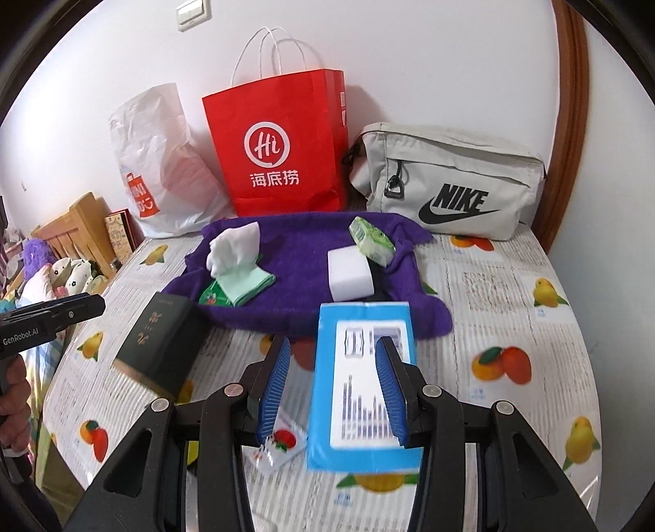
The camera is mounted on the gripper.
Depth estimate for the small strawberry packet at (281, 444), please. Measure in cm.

19.9cm.

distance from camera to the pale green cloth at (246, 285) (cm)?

34.1cm.

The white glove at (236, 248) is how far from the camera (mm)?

344mm.

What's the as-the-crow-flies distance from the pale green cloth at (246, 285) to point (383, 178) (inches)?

11.0in.

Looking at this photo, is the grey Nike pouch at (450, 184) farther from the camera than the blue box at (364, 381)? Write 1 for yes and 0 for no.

1

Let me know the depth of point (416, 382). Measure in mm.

80mm.

